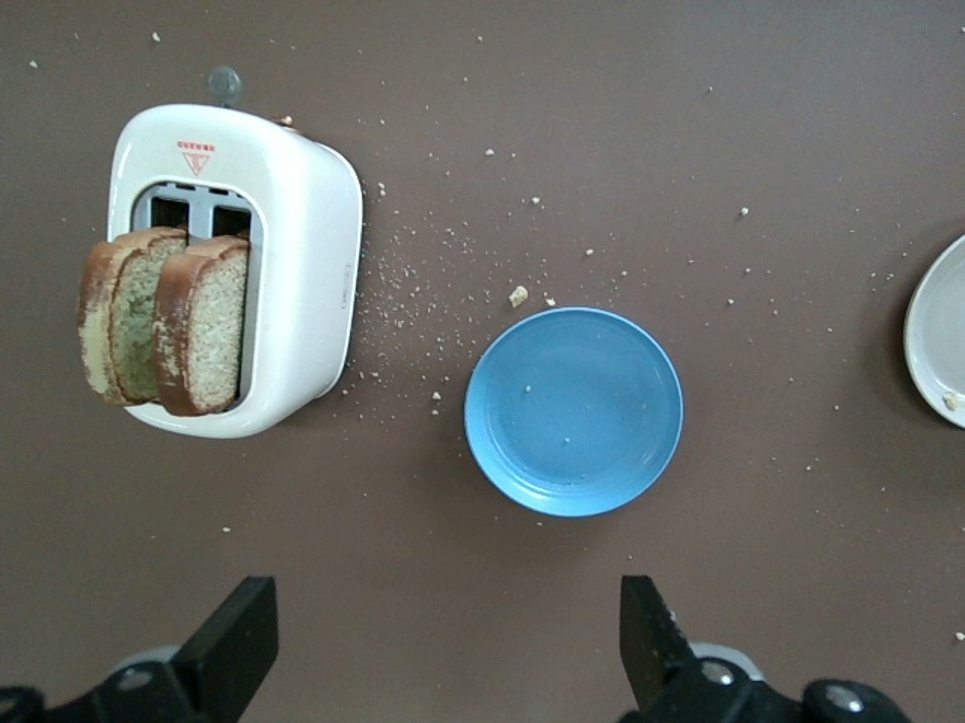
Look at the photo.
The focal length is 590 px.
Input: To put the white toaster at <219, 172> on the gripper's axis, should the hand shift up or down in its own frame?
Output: Up.
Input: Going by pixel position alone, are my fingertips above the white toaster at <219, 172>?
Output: No.
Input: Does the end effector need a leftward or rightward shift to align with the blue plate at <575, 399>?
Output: Right.
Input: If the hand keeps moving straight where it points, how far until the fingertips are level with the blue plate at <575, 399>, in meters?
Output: 0.39m.
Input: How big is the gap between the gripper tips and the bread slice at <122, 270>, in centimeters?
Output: 28cm.
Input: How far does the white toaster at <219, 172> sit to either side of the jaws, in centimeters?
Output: 16cm to the left.
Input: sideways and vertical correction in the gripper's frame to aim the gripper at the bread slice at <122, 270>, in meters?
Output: 0.19m to the left and 0.10m up.
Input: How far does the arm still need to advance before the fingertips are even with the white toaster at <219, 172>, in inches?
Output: 9in.
